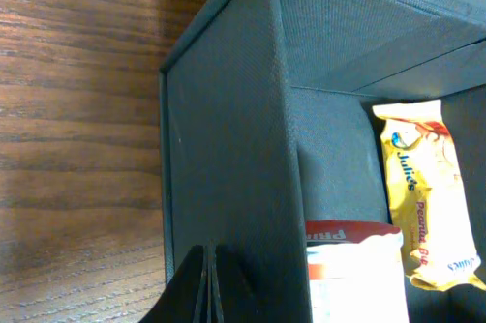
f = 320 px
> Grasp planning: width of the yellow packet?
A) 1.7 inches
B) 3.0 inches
A
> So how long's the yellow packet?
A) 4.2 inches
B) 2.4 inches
A
